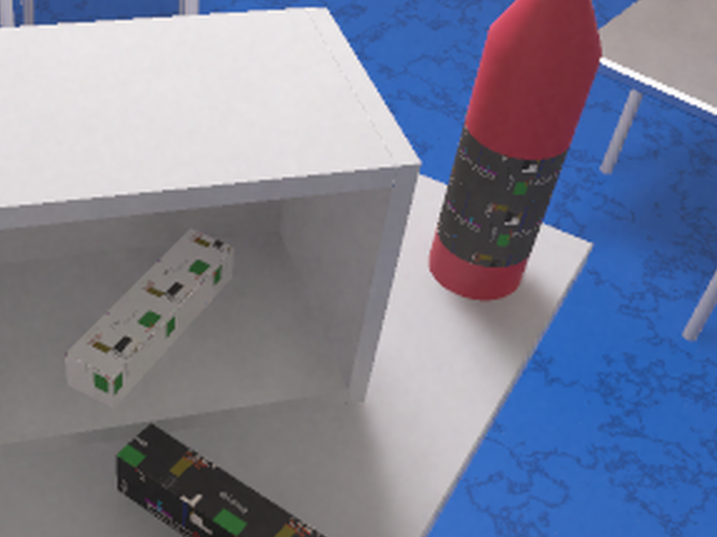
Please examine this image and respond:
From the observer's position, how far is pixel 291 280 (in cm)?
90.7

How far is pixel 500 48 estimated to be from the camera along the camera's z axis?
0.809 metres

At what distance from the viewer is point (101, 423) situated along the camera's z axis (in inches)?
29.79

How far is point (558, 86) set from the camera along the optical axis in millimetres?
806

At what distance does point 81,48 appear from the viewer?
0.731 m

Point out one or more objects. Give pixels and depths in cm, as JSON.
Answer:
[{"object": "box", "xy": [148, 318], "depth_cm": 79.6}]

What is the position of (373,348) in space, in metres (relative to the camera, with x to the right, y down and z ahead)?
(0.011, 0.062, 0.794)

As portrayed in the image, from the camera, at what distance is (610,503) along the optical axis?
5.747 ft

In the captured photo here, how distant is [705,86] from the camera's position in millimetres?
1890

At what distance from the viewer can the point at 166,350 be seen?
32.38 inches
